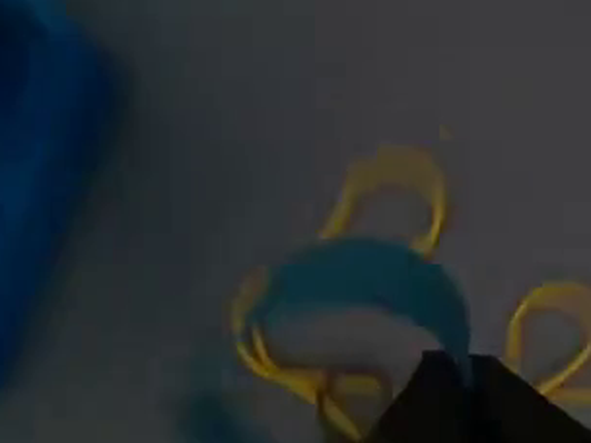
How far is pixel (x=333, y=383) from me, looking through this camera? A rough figure will do.

The photo places pixel (x=333, y=383) at a depth of 8 in.

depth of pixel (x=121, y=59)
A rough figure will do.

The camera sees pixel (x=121, y=59) at a depth of 8 in.

Let me check the distance from pixel (x=312, y=288) to pixel (x=121, y=59). A rough figure will do.

The Euclidean distance from pixel (x=312, y=288) to pixel (x=121, y=59) measures 3 in.

What's the distance to pixel (x=243, y=127) from the camera position? A rough figure will do.

In camera coordinates, pixel (x=243, y=127) has a depth of 8 in.

From where this photo was taken, how far away is pixel (x=312, y=288)? A rough figure will do.

The z-distance from the camera to pixel (x=312, y=288) is 8 in.

How far does the camera sit from pixel (x=304, y=131)? A rough figure will do.

Pixel (x=304, y=131) lies at roughly 8 in from the camera.

Tell me the distance between the camera and pixel (x=205, y=442). A rough figure will do.

The range from the camera to pixel (x=205, y=442) is 9 in.

